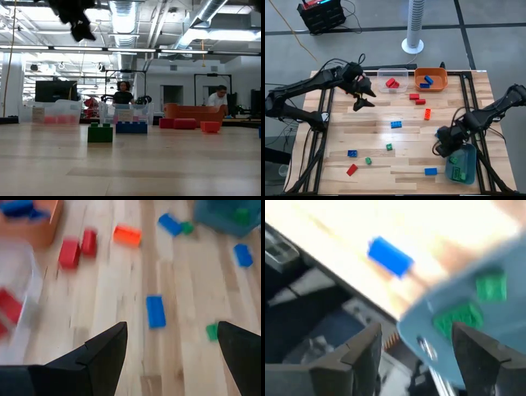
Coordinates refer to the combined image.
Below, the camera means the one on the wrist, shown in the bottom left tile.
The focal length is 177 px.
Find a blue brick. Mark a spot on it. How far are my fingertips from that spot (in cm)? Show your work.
Where the fingertips would meet: at (172, 331), depth: about 11.0 cm
Blue brick: at (155, 311), depth: about 35.5 cm
Ahead = object depth - fingertip depth = 35.5 - 11.0 = 24.5 cm
Right of the fingertips: about -1.1 cm
Down from the fingertips: about 0.4 cm
Total distance = sqrt(ahead^2 + right^2 + down^2) = sqrt(24.5^2 + (-1.1)^2 + 0.4^2) = 24.5 cm
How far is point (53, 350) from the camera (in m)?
0.298
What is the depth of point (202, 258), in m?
0.470
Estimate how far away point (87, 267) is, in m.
0.379
